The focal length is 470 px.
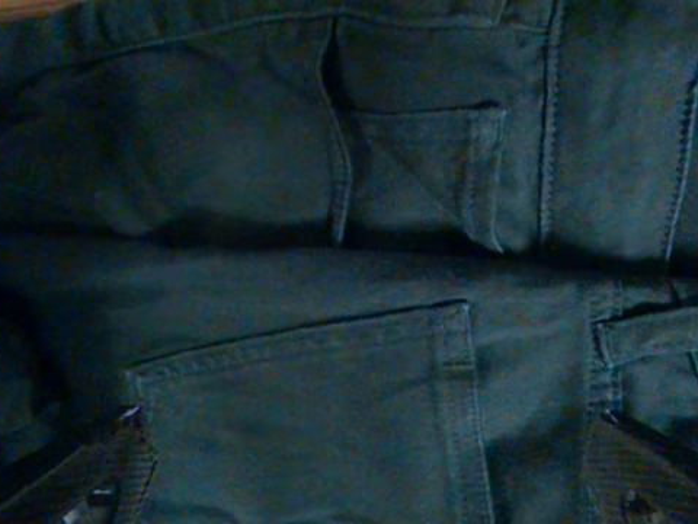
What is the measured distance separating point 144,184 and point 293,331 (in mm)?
81

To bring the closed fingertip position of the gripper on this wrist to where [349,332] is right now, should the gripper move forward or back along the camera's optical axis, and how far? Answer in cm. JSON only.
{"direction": "forward", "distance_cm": 7.9}

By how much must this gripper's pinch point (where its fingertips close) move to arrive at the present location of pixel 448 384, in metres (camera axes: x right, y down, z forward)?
(0.032, 0.010, 0.076)

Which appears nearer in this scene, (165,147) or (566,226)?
(566,226)

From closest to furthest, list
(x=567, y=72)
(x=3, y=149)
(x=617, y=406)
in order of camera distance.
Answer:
(x=567, y=72)
(x=617, y=406)
(x=3, y=149)

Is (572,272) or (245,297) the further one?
(245,297)

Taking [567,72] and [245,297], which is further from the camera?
[245,297]

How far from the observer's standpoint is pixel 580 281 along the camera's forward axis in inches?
6.10

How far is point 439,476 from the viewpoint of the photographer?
177 mm

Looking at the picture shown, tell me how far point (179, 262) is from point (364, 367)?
8.1cm

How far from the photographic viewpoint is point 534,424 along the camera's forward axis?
17.1cm

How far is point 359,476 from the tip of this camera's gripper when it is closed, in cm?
10.0

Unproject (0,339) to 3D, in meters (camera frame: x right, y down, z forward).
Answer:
(-0.144, 0.032, 0.201)

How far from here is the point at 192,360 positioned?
19.0cm

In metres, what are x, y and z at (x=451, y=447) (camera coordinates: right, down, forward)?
(0.038, 0.069, 0.175)

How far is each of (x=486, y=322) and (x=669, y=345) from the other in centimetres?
6.0

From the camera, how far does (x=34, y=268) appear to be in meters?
0.198

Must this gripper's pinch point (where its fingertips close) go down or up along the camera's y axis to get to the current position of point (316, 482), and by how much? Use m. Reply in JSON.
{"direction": "down", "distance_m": 0.052}

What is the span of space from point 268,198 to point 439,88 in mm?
73

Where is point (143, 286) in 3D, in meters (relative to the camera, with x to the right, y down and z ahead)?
(-0.081, 0.009, 0.190)

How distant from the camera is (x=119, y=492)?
0.286 feet

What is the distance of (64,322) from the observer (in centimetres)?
20.1

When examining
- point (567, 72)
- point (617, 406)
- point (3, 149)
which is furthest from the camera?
point (3, 149)

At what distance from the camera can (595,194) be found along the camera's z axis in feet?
0.495

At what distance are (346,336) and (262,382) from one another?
3.9 centimetres

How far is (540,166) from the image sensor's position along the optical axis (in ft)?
0.503

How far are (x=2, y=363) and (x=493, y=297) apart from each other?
20.0cm
